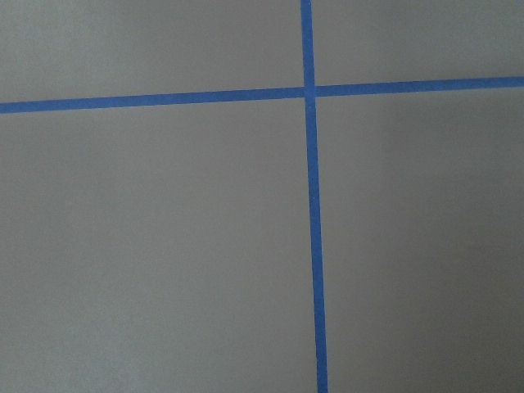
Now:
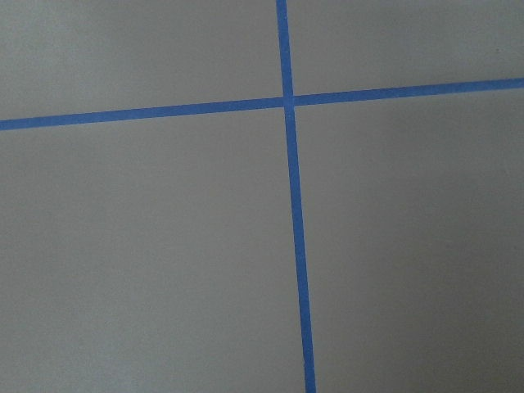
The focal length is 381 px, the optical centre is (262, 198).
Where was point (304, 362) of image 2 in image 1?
[317, 361]
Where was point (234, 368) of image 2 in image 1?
[244, 365]
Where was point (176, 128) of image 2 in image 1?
[191, 116]
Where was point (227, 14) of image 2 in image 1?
out of view
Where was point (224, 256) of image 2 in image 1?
[238, 251]
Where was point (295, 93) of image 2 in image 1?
[316, 83]
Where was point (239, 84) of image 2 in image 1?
[258, 72]
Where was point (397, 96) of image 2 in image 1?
[423, 89]
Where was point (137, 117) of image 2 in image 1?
[150, 104]
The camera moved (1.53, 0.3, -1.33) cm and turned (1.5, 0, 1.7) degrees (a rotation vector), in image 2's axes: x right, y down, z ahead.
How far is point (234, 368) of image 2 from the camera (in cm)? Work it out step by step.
Match in image 1: (244, 365)
Lens distortion: small
Without the rotation = (244, 365) rotated by (-1.5, 0, -1.7) degrees = (249, 377)
Parallax in x = 249 - 234 = 15 px
Pixels from centre = 249 - 262 = -13 px
Depth = (focal length * move right - pixels from centre * move ahead) / parallax = (381 * 1.53 - (-13) * (-1.33)) / 15 = (582.93 - 17.29) / 15 = 565.64 / 15 = 37.7 cm
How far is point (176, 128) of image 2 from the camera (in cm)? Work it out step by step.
Match in image 1: (191, 116)
Lens distortion: small
Without the rotation = (191, 116) rotated by (-1.5, 0, -1.7) degrees = (189, 129)
Parallax in x = 189 - 176 = 13 px
Pixels from centre = 189 - 262 = -73 px
Depth = (focal length * move right - pixels from centre * move ahead) / parallax = (381 * 1.53 - (-73) * (-1.33)) / 13 = (582.93 - 97.09) / 13 = 485.84 / 13 = 37.4 cm
